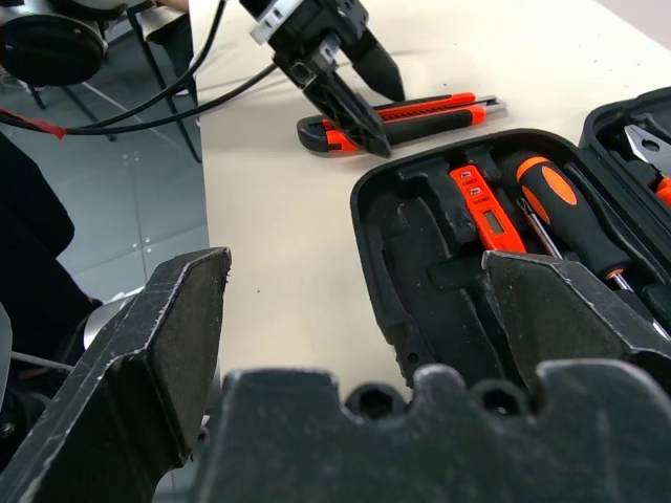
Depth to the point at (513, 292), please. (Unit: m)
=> 0.09 meters
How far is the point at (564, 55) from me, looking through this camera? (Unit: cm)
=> 33 centimeters
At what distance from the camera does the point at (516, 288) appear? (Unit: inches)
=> 3 inches
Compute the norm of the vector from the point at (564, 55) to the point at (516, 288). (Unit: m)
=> 0.33 meters
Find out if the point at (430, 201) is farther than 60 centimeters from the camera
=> No
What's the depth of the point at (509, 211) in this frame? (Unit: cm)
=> 24 centimeters
